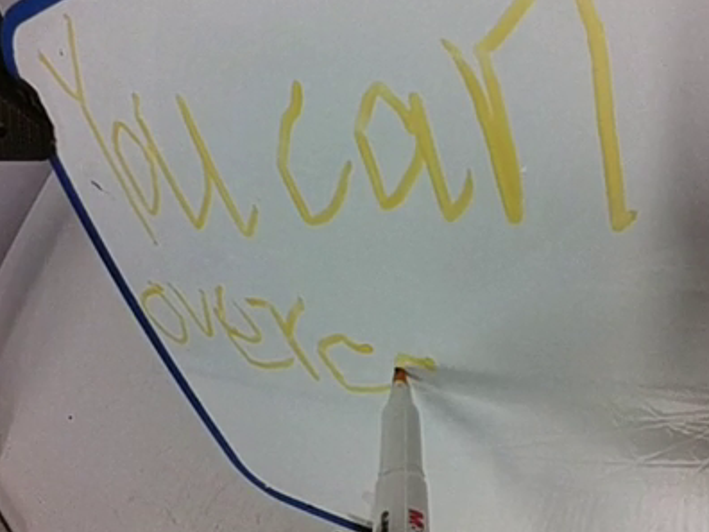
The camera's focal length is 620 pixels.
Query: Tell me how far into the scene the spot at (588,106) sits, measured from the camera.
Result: about 8.1 cm
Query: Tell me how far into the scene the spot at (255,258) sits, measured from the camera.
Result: about 14.9 cm
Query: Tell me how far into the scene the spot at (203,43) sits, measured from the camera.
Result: about 11.4 cm
